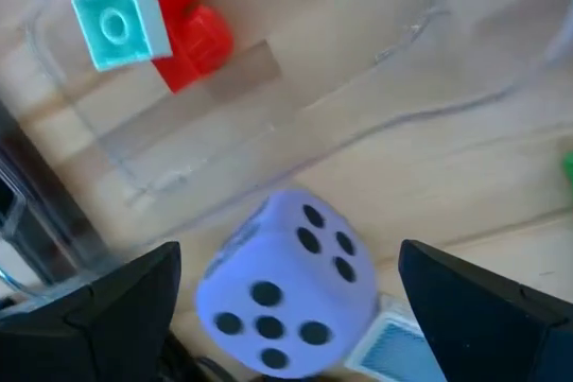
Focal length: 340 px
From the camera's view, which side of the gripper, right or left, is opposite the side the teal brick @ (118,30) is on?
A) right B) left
A) right
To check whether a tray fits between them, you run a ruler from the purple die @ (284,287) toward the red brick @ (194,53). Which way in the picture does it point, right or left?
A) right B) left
B) left
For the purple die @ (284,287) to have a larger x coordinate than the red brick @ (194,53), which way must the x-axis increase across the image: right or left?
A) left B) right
B) right
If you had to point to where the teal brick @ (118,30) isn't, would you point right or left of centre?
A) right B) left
A) right
